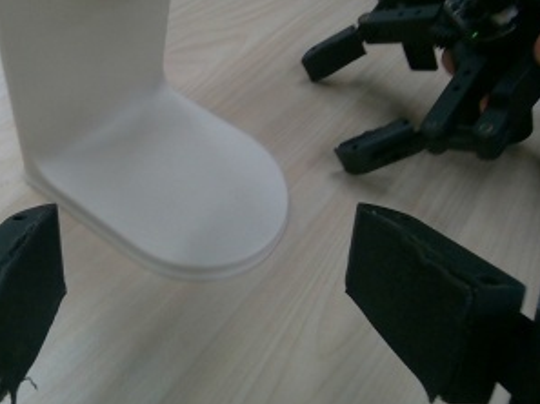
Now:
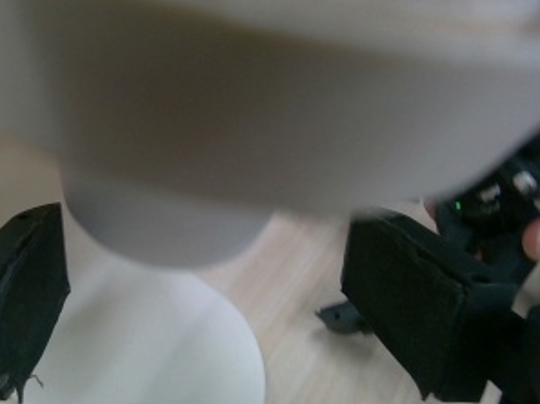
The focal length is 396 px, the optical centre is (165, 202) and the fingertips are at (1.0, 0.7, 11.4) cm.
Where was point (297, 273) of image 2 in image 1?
[318, 129]
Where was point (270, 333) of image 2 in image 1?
[293, 170]
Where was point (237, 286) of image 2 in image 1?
[266, 131]
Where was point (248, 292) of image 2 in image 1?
[275, 137]
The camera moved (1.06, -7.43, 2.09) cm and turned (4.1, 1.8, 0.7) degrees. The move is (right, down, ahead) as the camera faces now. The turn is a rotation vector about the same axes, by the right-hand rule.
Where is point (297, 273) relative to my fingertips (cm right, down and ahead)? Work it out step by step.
Match in image 1: (318, 129)
Lens distortion: small
Without the rotation = (318, 129) rotated by (-4.1, -1.8, -0.7) degrees = (302, 157)
Shift in y = 157 - 273 = -116 px
Pixels from centre = 157 - 202 = -45 px
Depth = (focal length · move down - pixels from centre · move ahead) / shift = (396 · (-7.43) - (-45) · 2.09) / (-116) = (-2942.28 - (-94.05)) / (-116) = -2848.23 / (-116) = 24.6 cm
Right of the camera = (x - centre x) · depth / focal length = (297 - 165) · 24.6 / 396 = 8.2 cm
Down from the camera = (y - centre y) · depth / focal length = (273 - 202) · 24.6 / 396 = 4.4 cm
From the fingertips = (right, down, depth) - fingertips = (8.2, 4.4, 24.6) - (1.0, 0.7, 11.4) = (7.2, 3.7, 13.2) cm
Between the fingers? no
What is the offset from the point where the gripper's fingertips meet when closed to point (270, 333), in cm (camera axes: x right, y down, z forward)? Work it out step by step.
Match in image 1: (293, 170)
Lens distortion: small
Without the rotation = (293, 170) rotated by (-4.1, -1.8, -0.7) degrees = (279, 197)
Shift in y = 197 - 333 = -136 px
Pixels from centre = 197 - 202 = -5 px
Depth = (focal length · move down - pixels from centre · move ahead) / shift = (396 · (-7.43) - (-5) · 2.09) / (-136) = (-2942.28 - (-10.45)) / (-136) = -2931.83 / (-136) = 21.6 cm
Right of the camera = (x - centre x) · depth / focal length = (270 - 165) · 21.6 / 396 = 5.7 cm
Down from the camera = (y - centre y) · depth / focal length = (333 - 202) · 21.6 / 396 = 7.1 cm
From the fingertips = (right, down, depth) - fingertips = (5.7, 7.1, 21.6) - (1.0, 0.7, 11.4) = (4.7, 6.4, 10.2) cm
Between the fingers? no
